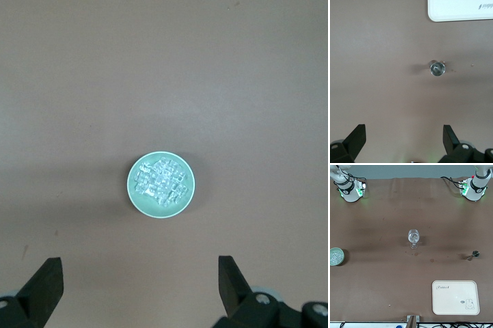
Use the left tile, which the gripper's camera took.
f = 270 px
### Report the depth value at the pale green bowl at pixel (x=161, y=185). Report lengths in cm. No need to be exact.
Somewhere near 55 cm.

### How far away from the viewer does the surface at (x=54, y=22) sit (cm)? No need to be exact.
I'd estimate 54 cm.

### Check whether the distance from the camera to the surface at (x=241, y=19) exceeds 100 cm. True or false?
false

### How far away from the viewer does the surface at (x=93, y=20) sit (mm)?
It's roughly 540 mm from the lens.

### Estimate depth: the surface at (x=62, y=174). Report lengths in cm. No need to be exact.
57 cm, roughly.

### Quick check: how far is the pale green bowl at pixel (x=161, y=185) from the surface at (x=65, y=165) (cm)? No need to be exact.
About 21 cm.

